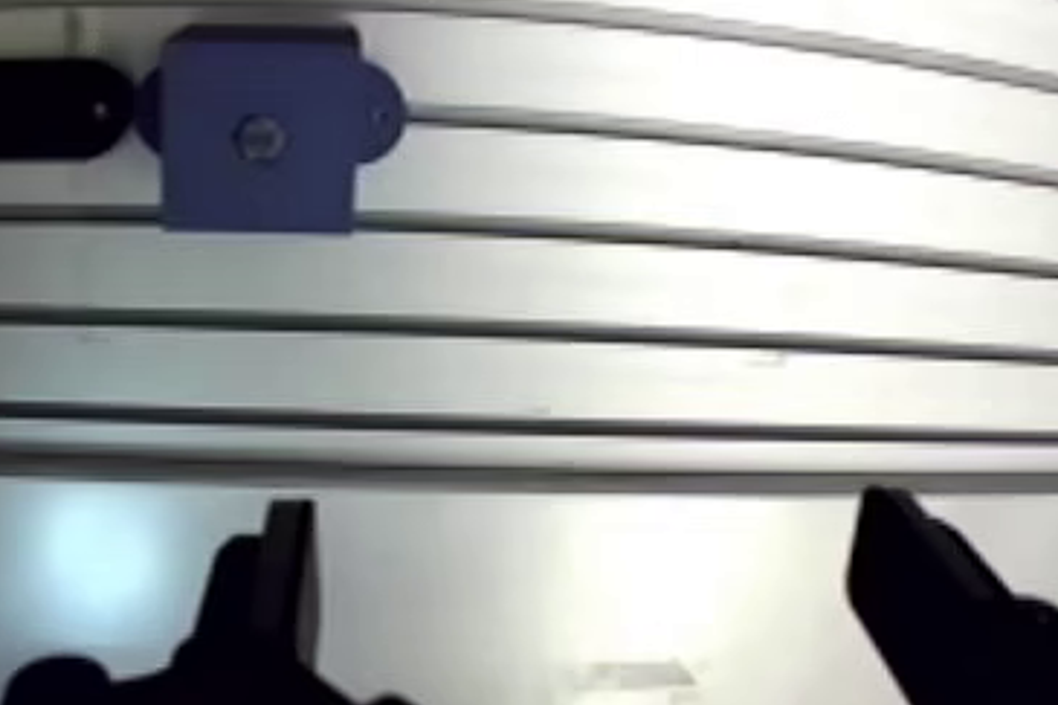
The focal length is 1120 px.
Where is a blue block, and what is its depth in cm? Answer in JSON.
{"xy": [221, 178], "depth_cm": 41.7}
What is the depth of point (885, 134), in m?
0.488
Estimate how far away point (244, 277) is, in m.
0.507
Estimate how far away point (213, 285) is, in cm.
50.8
